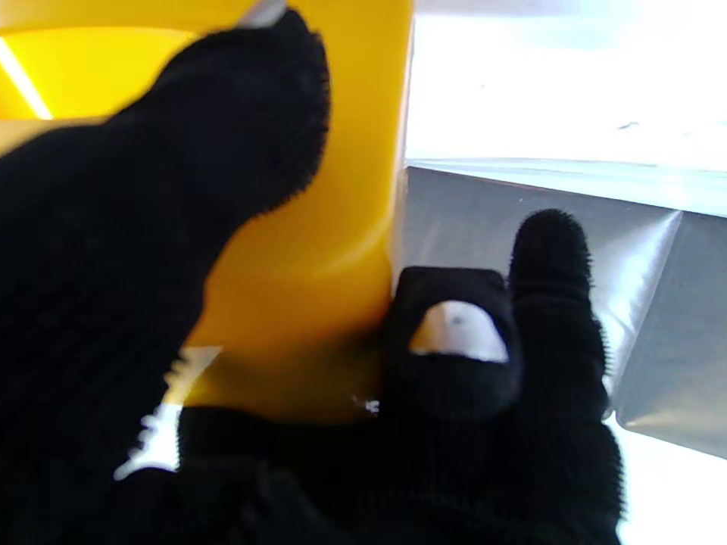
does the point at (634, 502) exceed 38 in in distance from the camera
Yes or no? No.
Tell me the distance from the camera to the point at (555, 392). 3.8 in.
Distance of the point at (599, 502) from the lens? 3.4 in.
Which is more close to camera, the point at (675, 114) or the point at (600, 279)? The point at (675, 114).
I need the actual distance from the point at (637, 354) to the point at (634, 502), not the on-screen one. 5.2 in.
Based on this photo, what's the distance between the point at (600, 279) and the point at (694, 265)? 2.8 in.
